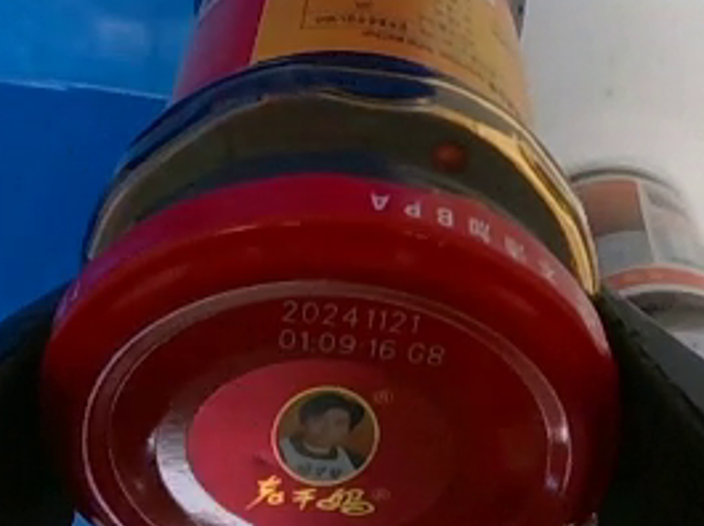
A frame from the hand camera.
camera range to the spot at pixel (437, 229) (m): 0.102
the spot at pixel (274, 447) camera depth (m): 0.117
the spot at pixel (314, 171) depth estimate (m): 0.105
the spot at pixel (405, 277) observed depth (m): 0.102
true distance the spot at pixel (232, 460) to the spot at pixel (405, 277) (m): 0.032
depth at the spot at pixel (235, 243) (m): 0.102
